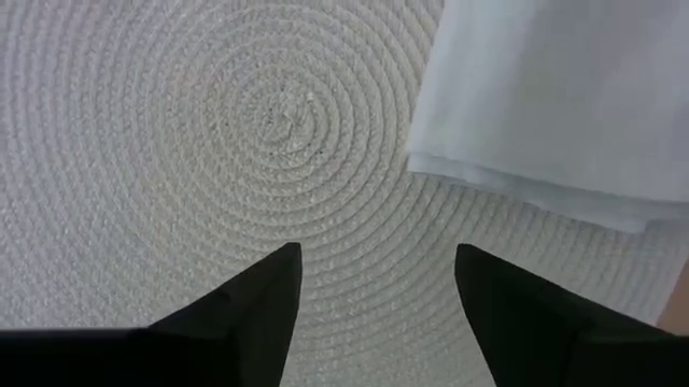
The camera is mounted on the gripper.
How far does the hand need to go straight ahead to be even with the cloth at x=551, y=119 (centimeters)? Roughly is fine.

6 centimeters.

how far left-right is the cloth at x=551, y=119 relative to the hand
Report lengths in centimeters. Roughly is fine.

Right by 8 centimeters.

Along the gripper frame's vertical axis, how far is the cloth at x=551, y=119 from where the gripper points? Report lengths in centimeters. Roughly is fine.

Up by 4 centimeters.

